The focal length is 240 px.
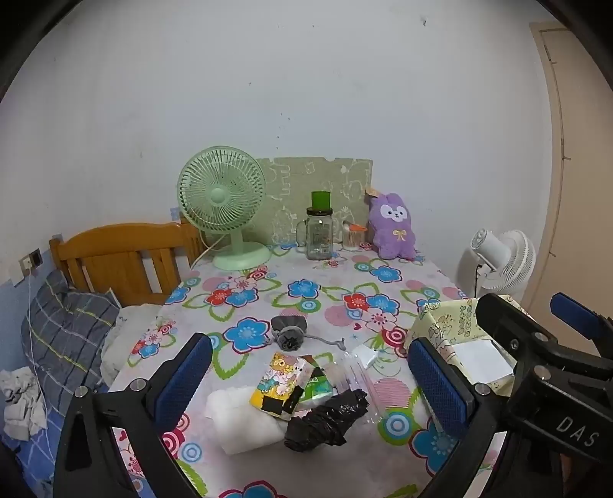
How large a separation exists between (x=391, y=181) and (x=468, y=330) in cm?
56.0

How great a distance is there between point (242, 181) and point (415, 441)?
55.8 centimetres

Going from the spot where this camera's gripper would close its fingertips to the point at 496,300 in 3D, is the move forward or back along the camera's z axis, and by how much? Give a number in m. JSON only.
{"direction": "back", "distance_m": 0.042}

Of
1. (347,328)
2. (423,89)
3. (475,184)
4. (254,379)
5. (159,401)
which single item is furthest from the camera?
(475,184)

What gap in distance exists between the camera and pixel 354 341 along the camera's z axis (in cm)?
37.3

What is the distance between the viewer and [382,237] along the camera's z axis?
2.179 feet

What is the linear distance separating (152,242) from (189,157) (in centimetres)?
32.5

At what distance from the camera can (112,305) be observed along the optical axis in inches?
27.59

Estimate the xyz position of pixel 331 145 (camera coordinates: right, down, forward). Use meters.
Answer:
(0.068, -0.377, 0.657)

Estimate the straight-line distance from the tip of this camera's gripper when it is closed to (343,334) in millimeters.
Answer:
277

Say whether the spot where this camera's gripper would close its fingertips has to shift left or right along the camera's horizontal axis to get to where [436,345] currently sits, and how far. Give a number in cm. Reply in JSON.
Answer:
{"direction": "right", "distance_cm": 15.0}

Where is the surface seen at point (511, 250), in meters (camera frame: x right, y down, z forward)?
(0.750, -0.064, 0.636)

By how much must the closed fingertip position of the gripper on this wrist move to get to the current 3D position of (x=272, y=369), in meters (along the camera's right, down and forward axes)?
(-0.042, 0.084, 0.125)

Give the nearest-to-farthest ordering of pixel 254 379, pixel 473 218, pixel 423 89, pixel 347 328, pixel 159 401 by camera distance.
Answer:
pixel 159 401, pixel 254 379, pixel 347 328, pixel 423 89, pixel 473 218

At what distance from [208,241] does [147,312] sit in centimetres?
32.2

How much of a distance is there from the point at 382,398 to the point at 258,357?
194 mm

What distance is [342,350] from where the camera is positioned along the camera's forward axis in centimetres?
35.6

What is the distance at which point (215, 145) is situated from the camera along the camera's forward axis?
623 mm

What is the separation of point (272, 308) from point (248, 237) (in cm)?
38.0

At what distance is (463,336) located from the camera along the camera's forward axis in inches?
12.40

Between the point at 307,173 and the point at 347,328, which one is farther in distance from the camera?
the point at 307,173

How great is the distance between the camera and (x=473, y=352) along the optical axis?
1.004 ft

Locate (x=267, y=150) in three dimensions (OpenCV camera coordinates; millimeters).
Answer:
(-128, -358, 650)

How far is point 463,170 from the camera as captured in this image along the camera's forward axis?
27.42 inches

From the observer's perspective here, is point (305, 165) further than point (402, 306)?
Yes

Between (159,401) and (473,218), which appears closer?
(159,401)

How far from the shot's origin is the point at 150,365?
0.986 feet
